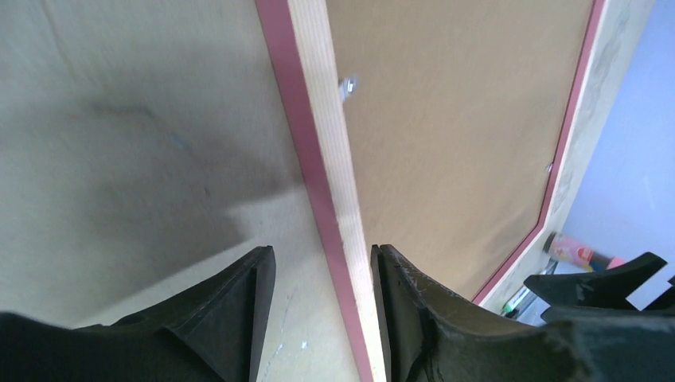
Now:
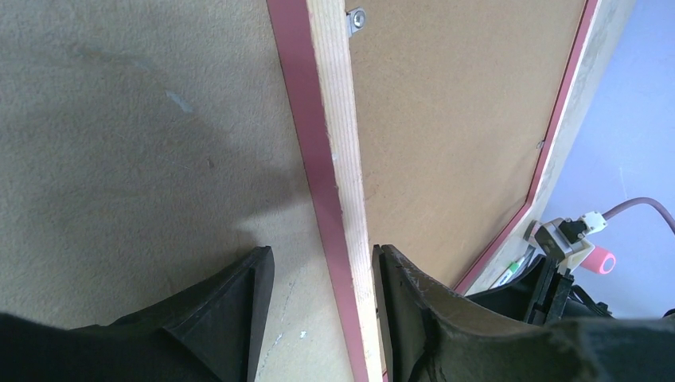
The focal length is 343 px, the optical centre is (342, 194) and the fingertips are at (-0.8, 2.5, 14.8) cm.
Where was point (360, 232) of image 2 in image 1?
[355, 230]
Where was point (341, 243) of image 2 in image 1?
[341, 249]
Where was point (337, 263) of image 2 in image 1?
[339, 272]
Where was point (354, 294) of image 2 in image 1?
[353, 306]
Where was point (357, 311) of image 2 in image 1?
[359, 320]
